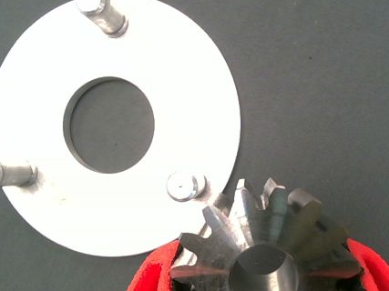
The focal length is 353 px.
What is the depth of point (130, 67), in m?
0.176
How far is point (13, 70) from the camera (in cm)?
18.1
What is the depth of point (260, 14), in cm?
17.8
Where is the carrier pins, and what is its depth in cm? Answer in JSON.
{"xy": [182, 186], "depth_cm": 15.1}
